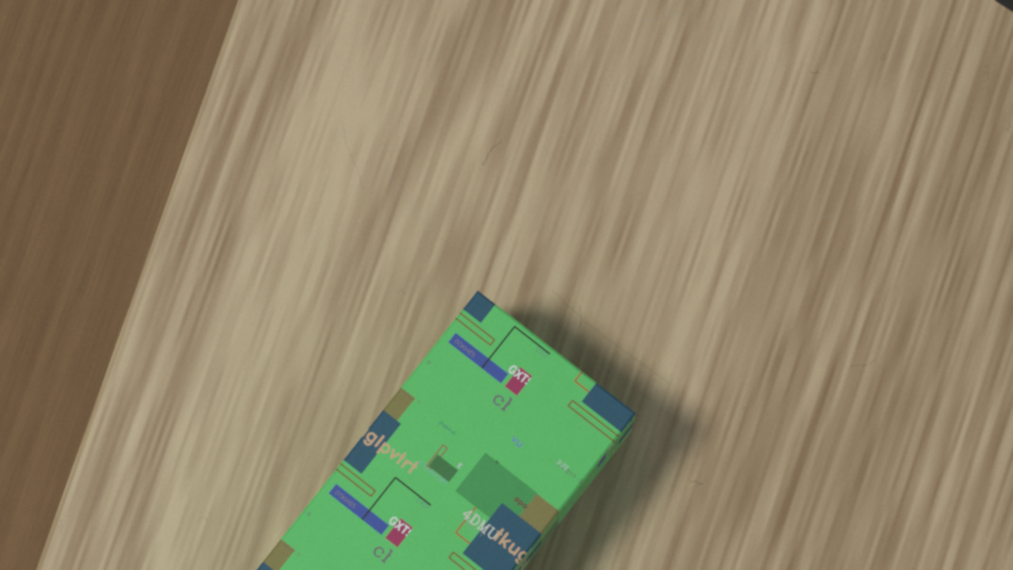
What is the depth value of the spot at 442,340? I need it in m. 1.41 m.
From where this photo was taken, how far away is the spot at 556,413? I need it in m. 1.41 m.
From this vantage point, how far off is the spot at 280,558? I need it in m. 1.40 m.
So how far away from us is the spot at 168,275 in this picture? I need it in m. 1.49 m.
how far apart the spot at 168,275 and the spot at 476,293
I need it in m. 0.14 m.
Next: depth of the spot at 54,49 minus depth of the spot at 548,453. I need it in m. 0.78 m.
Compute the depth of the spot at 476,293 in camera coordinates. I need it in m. 1.42 m.
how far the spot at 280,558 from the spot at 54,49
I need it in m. 0.84 m.
